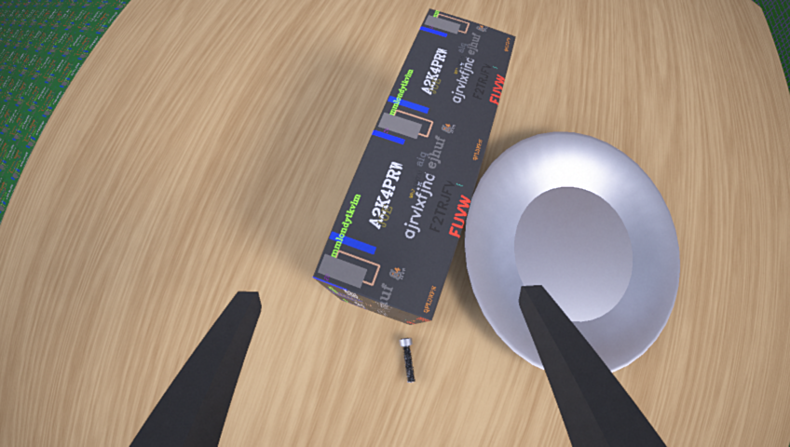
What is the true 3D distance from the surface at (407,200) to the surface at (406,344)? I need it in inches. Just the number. 5
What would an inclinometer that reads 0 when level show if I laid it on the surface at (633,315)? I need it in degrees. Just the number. 23
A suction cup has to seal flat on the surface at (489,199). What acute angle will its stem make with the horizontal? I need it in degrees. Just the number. 67
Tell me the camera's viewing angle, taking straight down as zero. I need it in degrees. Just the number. 16
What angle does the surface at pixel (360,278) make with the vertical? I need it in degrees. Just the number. 90
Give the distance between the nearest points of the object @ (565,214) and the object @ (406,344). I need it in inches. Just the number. 2
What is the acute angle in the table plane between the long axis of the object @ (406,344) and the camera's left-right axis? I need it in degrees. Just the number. 82
